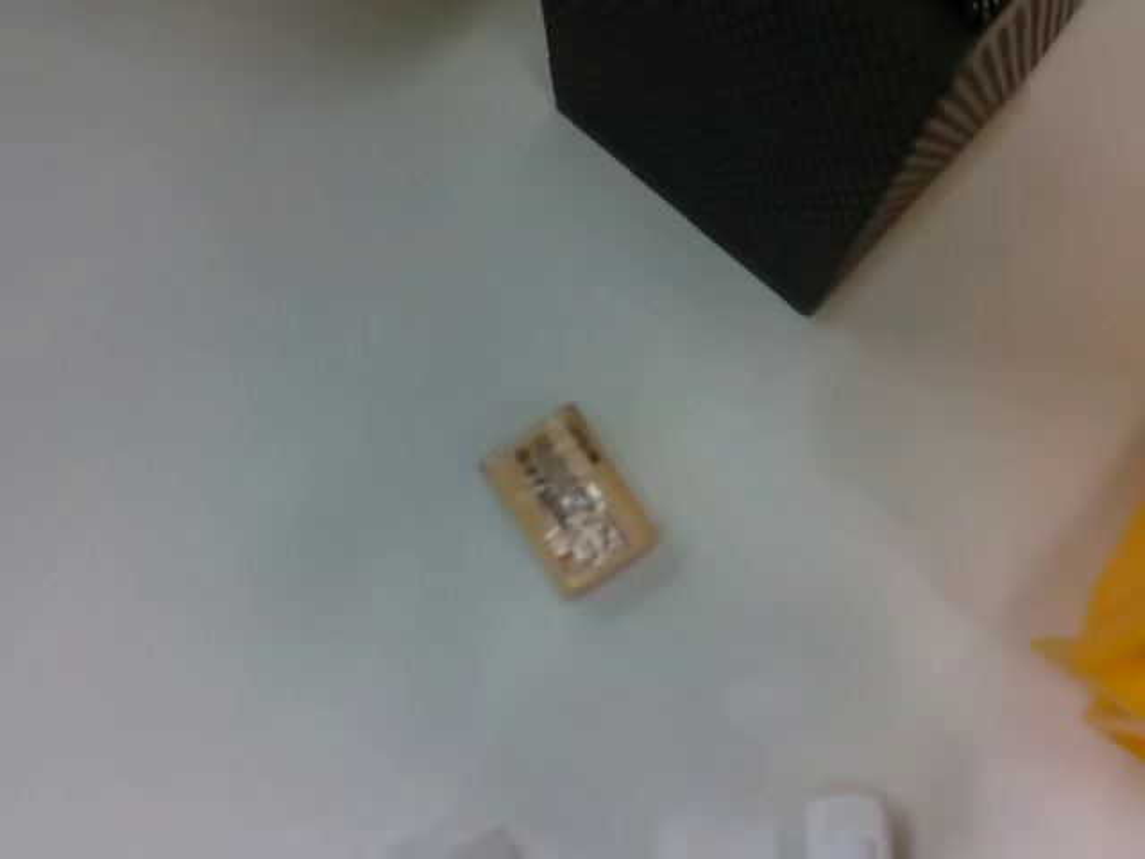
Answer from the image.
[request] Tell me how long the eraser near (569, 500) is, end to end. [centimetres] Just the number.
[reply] 3.2
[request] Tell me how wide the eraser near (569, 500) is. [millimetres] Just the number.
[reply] 21
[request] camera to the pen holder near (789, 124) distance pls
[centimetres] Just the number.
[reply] 16.2
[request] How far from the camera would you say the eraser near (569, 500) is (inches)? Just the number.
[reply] 8.1
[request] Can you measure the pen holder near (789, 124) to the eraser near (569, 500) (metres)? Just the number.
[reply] 0.080
